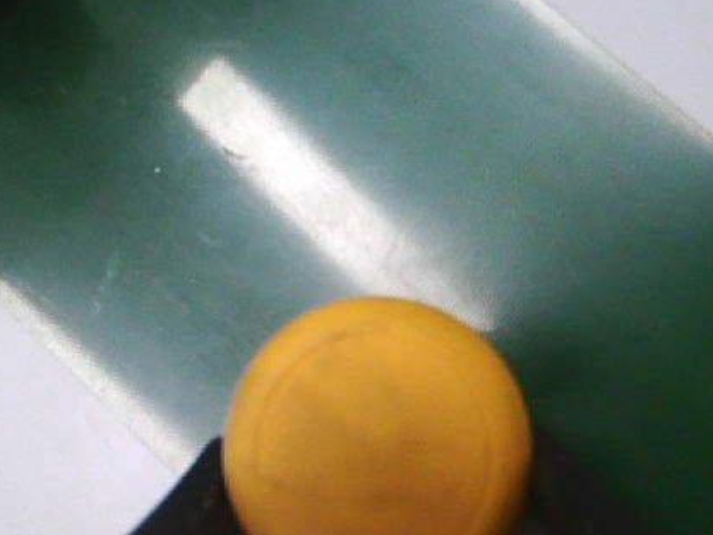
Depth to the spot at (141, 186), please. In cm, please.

Roughly 22.0 centimeters.

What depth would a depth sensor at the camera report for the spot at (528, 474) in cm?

Roughly 10.2 centimeters.

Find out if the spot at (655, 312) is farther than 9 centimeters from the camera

Yes.

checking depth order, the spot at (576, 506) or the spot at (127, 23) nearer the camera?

The spot at (576, 506).

